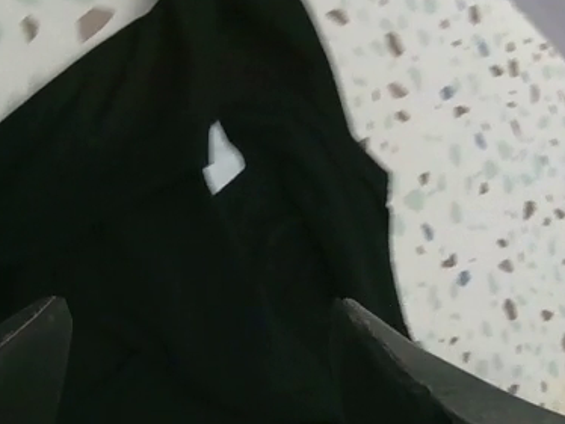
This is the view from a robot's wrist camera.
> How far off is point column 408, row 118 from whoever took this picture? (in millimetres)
476 mm
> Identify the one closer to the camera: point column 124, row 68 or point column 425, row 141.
Point column 124, row 68
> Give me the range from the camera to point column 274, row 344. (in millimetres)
354 mm
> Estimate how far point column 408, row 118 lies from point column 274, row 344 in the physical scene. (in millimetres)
222 mm
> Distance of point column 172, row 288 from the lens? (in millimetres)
316 mm
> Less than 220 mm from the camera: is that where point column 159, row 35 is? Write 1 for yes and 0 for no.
0
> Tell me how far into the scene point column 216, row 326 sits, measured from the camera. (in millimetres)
331 mm
